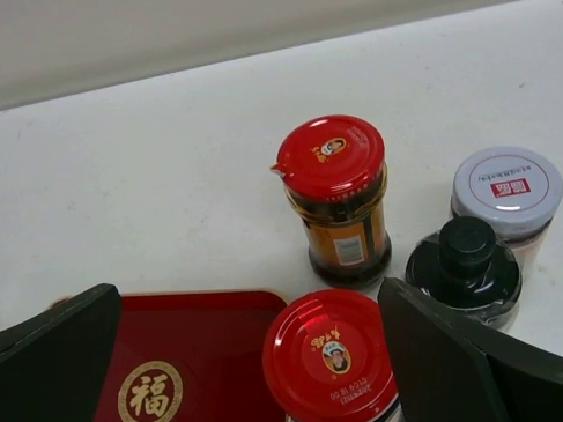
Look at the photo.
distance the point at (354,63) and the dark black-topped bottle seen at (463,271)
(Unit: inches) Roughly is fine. 15 inches
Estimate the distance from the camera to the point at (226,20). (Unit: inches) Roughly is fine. 23 inches
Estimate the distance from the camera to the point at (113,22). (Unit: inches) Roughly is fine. 23 inches
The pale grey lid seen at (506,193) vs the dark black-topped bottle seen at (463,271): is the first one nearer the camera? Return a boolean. false
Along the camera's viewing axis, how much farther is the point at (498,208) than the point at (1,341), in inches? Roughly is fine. 7 inches
